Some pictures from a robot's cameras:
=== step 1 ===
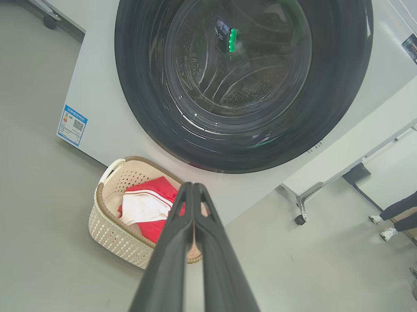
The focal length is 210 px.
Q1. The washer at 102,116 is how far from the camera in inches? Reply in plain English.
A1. The camera depth at the washer at 102,116 is 20.8 inches.

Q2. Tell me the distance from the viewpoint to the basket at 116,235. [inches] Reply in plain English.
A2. The basket at 116,235 appears at a camera distance of 16.3 inches.

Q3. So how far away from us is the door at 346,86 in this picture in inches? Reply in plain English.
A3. The camera's distance to the door at 346,86 comes out to 15.9 inches.

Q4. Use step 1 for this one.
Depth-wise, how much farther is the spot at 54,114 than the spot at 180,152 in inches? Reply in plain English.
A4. Compared with the spot at 180,152, the spot at 54,114 is farther from the lens by 4.4 inches.

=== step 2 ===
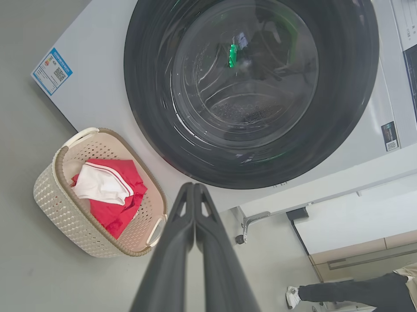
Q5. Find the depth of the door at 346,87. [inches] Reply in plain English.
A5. In camera coordinates, the door at 346,87 has a depth of 15.7 inches.

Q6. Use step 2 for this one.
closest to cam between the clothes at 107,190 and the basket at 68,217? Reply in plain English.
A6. Of the basket at 68,217 and the clothes at 107,190, the one nearer the lens is the basket.

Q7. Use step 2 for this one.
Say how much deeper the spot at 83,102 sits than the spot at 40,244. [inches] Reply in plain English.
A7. The spot at 83,102 is farther from the camera than the spot at 40,244 by 3.8 inches.

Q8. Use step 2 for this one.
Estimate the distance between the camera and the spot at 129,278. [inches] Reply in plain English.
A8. Seen from the camera, the spot at 129,278 lies at a depth of 24.0 inches.

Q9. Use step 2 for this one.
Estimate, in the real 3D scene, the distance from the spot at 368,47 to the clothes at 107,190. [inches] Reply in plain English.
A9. A string stretched from the spot at 368,47 to the clothes at 107,190 would measure 22.2 inches.

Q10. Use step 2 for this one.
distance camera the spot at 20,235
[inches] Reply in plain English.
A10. The spot at 20,235 lies at roughly 14.9 inches from the camera.

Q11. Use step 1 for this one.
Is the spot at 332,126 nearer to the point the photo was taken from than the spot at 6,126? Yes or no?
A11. Yes

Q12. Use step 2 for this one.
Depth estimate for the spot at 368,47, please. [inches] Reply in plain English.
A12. The spot at 368,47 is at a depth of 14.2 inches.

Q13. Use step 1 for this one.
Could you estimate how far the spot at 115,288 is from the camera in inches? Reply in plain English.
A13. Measured from the camera, the spot at 115,288 is 17.8 inches away.

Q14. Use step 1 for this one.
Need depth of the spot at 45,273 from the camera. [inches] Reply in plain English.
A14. The distance from the camera to the spot at 45,273 is 14.7 inches.

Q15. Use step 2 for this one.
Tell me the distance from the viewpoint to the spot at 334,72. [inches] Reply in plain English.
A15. Seen from the camera, the spot at 334,72 lies at a depth of 15.9 inches.

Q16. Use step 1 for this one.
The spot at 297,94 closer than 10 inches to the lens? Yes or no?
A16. No

